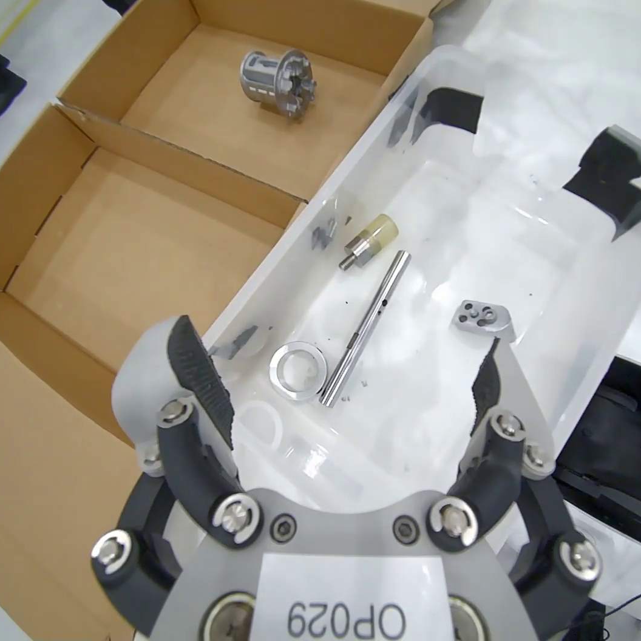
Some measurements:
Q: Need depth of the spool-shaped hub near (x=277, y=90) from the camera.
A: Approximately 10.4 in.
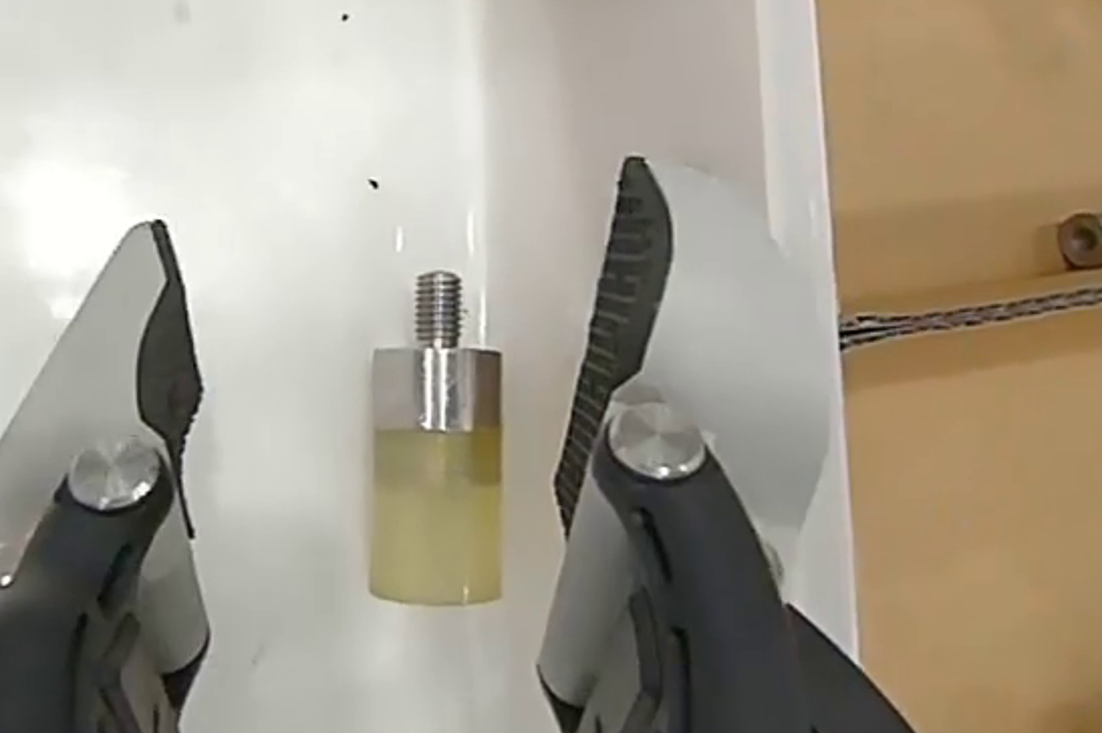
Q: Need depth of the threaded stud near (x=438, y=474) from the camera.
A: Approximately 6.8 in.
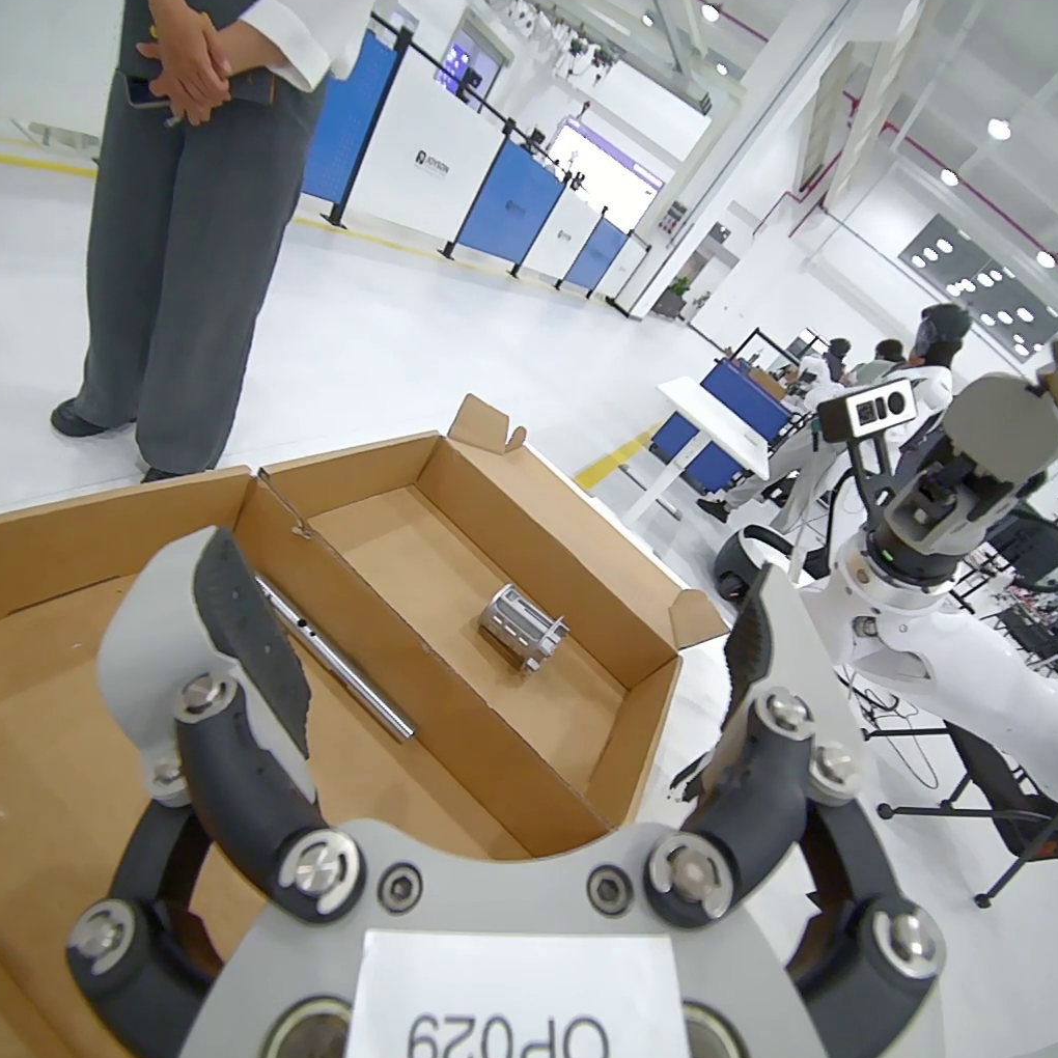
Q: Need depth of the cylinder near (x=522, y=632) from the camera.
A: Approximately 15.6 in.
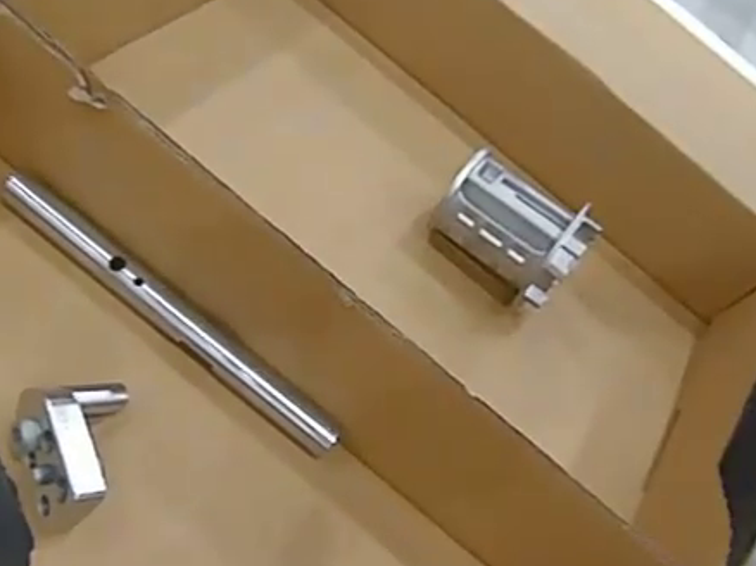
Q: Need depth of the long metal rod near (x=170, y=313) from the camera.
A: Approximately 11.6 in.
